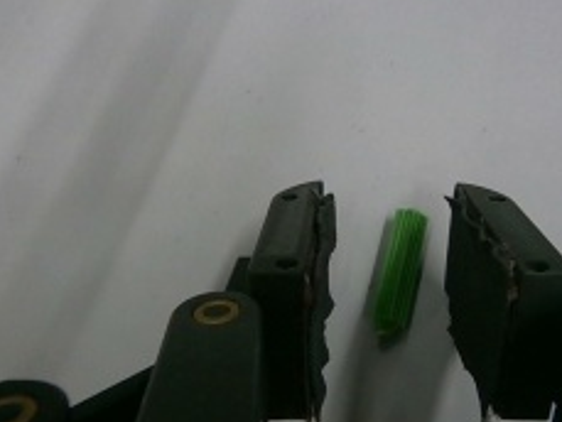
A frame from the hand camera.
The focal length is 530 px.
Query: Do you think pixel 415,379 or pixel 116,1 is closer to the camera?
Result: pixel 415,379
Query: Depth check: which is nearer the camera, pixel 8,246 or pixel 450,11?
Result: pixel 8,246
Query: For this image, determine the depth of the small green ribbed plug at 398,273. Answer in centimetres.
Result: approx. 10.7 cm
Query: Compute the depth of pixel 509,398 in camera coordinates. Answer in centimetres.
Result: approx. 7.2 cm
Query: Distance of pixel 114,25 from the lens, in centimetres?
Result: approx. 13.5 cm
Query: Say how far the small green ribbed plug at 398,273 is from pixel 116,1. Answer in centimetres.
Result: approx. 9.6 cm
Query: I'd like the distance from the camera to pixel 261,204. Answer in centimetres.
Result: approx. 11.7 cm
